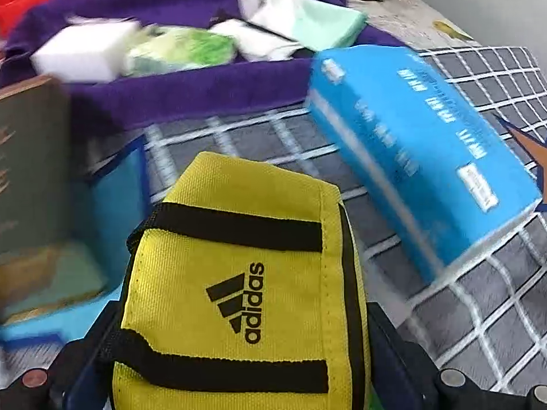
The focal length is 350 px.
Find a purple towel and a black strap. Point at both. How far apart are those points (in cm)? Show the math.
Purple towel: pixel (243, 86), depth: about 23.1 cm
Black strap: pixel (202, 223), depth: about 11.3 cm
Offset across the image: about 9.2 cm
Depth offset = 23.1 - 11.3 = 11.8 cm
Distance = sqrt(offset across the image^2 + depth offset^2) = sqrt(9.2^2 + 11.8^2) = 15.0 cm
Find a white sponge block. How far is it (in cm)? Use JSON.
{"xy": [84, 53], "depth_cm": 22.7}
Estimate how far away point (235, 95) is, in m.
0.236
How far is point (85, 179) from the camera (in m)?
0.195
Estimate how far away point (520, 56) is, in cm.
34.4
